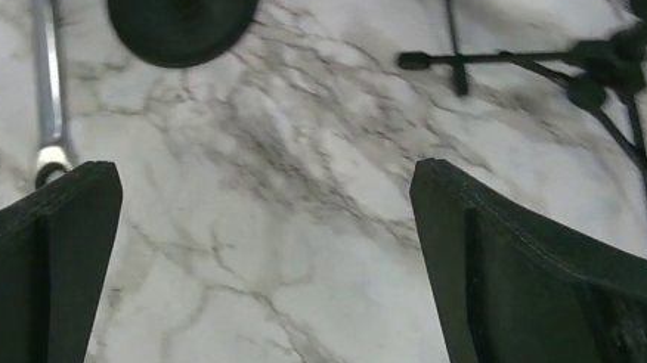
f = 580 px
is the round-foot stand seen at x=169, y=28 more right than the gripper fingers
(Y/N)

N

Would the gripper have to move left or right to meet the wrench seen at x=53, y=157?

left

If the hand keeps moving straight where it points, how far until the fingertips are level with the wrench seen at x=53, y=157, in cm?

13.4 cm

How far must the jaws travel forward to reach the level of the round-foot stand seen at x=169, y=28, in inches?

8.2 in

